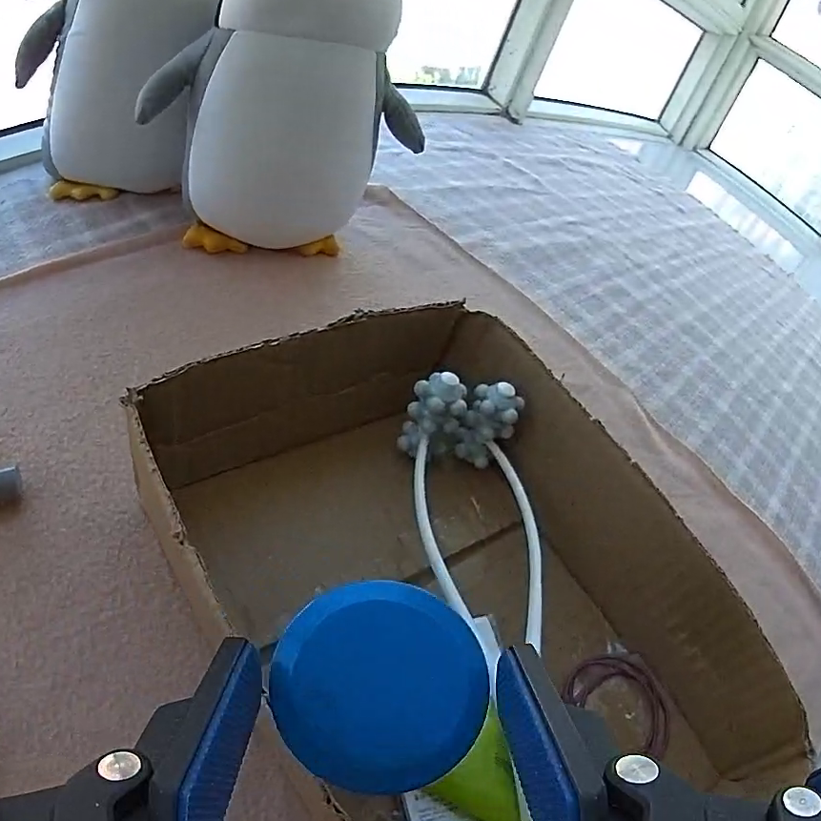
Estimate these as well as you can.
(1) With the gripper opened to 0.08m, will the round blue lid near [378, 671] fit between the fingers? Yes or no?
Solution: Yes.
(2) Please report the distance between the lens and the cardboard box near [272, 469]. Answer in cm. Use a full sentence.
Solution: From the lens, the cardboard box near [272, 469] is about 25.6cm away.
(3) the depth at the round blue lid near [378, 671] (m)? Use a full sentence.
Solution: From the viewpoint of this photo, the round blue lid near [378, 671] is 0.115m away.
